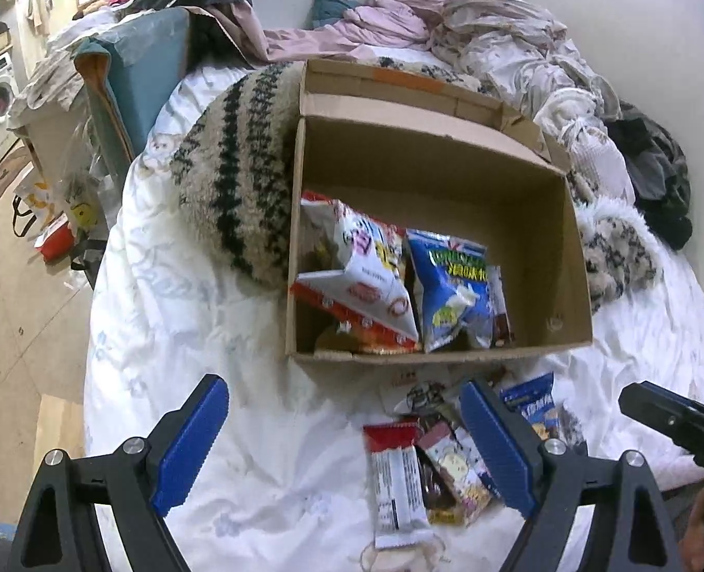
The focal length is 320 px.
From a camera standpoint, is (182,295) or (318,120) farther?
(182,295)

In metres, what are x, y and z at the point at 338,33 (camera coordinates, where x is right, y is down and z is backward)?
(-0.045, -1.004, -0.975)

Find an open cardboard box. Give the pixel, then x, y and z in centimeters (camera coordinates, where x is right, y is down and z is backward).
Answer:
[564, 251], at (22.8, -3.9, -28.6)

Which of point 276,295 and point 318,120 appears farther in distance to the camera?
point 276,295

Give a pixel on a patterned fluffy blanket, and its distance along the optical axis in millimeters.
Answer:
(237,168), 287 millimeters

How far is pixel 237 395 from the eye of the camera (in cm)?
24.2

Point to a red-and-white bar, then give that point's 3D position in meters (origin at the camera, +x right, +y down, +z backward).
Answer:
[395, 483], at (0.035, 0.151, -0.208)

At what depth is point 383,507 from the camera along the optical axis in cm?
20.1

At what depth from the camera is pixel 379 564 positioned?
176 millimetres

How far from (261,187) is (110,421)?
0.259 meters

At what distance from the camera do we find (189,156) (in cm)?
29.3

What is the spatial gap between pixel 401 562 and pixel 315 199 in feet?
0.953

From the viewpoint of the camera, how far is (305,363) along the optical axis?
0.271 meters

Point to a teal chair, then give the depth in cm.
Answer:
(144, 64), 34.5 cm

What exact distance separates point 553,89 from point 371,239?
0.761m

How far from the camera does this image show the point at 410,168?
11.55 inches

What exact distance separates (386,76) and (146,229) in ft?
1.184

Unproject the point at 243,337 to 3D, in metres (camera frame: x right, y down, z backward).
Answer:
(-0.098, 0.047, -0.273)

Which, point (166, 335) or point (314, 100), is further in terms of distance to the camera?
point (314, 100)

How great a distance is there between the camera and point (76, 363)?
2.019 ft

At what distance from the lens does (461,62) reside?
907mm

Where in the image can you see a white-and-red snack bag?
(362,267)

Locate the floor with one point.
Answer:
[4,297]
